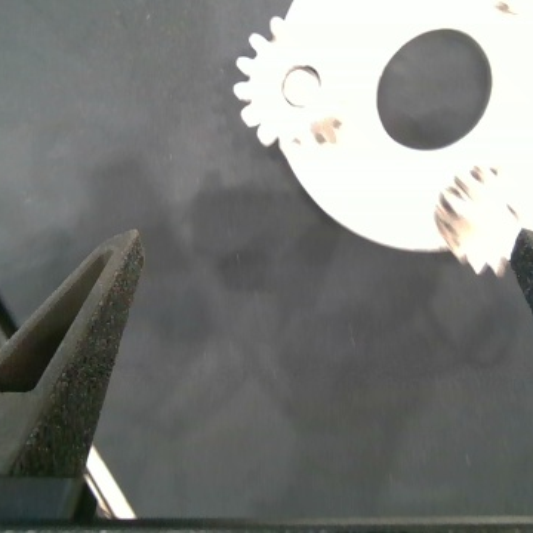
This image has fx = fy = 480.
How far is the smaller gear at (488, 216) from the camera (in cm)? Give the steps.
Actual size ≈ 3.8 cm
Opposite edges: (450, 249), (521, 189)
Size in the image = √((521 − 450)² + (249 − 189)²) = 93 px
Depth = focal length × actual size ÷ size in the image = 480 × 3.8 ÷ 93 = 19.6 cm
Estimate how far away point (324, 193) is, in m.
0.23
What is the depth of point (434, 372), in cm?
26.1
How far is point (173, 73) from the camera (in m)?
0.22
